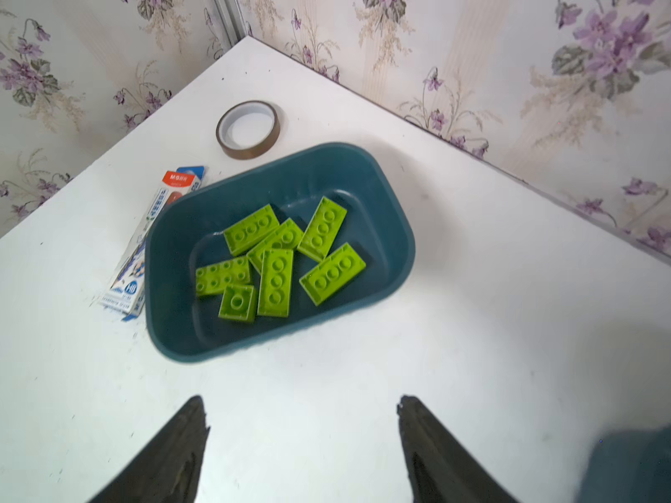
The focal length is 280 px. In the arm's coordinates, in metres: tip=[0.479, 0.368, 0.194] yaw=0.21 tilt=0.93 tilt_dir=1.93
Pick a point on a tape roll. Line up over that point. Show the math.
Tape roll: at (248, 130)
Spot straight below the gripper: (334, 399)
Offset right in the picture ≈ -0.106 m
Offset up in the picture ≈ 0.333 m
Picture right, in the arm's axes = (cos(yaw), sin(yaw)) = (cos(0.21), sin(0.21)) = (0.978, 0.208)
Picture up, in the arm's axes = (-sin(yaw), cos(yaw)) = (-0.208, 0.978)
Move = offset right · picture right + offset up · picture up = -0.106 · (0.978, 0.208) + 0.333 · (-0.208, 0.978) = (-0.173, 0.304) m
New position = tip + move = (0.479, 0.368) + (-0.173, 0.304) = (0.306, 0.672) m
Distance to move = √((-0.173)² + 0.304²) = 0.350 m
Lined up already (within 0.02 m)? 0.350 ≥ 0.02, so no
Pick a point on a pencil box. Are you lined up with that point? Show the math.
Pencil box: at (132, 280)
Spot straight below the gripper: (334, 399)
Offset right in the picture ≈ -0.230 m
Offset up in the picture ≈ 0.120 m
Picture right, in the arm's axes = (cos(yaw), sin(yaw)) = (cos(0.21), sin(0.21)) = (0.978, 0.208)
Picture up, in the arm's axes = (-sin(yaw), cos(yaw)) = (-0.208, 0.978)
Move = offset right · picture right + offset up · picture up = -0.230 · (0.978, 0.208) + 0.120 · (-0.208, 0.978) = (-0.250, 0.070) m
New position = tip + move = (0.479, 0.368) + (-0.250, 0.070) = (0.229, 0.438) m
Distance to move = √((-0.250)² + 0.070²) = 0.260 m
Lined up (within 0.02 m)? 0.260 ≥ 0.02, so no
